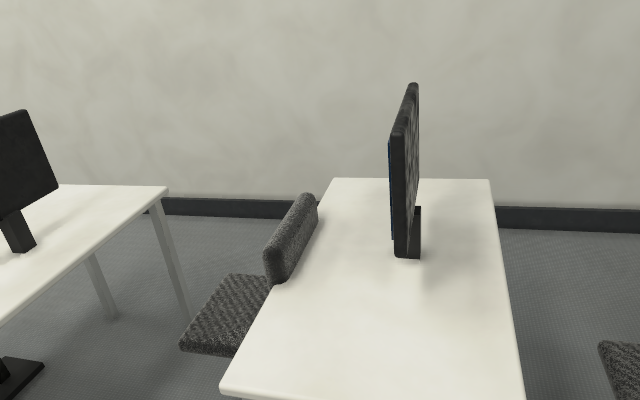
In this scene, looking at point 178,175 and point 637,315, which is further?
point 178,175

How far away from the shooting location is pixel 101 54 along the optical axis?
270.6 centimetres

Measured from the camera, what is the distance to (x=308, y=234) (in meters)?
1.242

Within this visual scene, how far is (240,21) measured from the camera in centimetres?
238.3

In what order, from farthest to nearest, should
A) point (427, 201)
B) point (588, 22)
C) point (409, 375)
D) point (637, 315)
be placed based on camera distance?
point (588, 22) > point (637, 315) > point (427, 201) > point (409, 375)

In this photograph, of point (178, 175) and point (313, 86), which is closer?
point (313, 86)

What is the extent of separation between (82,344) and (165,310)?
0.383m

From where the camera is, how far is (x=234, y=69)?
2.523m

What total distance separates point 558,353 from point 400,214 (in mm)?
1251

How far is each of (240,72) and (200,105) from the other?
1.183 ft

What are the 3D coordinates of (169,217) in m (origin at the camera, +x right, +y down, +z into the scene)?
(-1.065, 0.124, 3.080)

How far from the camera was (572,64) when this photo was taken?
2066 millimetres

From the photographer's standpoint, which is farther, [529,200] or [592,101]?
[529,200]

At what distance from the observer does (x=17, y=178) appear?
134.6 centimetres

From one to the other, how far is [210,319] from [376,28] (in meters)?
1.642

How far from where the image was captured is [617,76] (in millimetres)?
2041

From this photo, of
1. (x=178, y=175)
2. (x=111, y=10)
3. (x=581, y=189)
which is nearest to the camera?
(x=581, y=189)

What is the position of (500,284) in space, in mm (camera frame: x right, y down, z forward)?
(411, 192, 991)

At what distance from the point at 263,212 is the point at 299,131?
0.623m

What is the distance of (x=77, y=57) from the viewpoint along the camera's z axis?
276.1 cm

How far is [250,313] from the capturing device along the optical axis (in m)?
1.358

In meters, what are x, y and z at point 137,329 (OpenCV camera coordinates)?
(-0.867, 0.615, 2.067)

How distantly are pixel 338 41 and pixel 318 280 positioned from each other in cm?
160.3
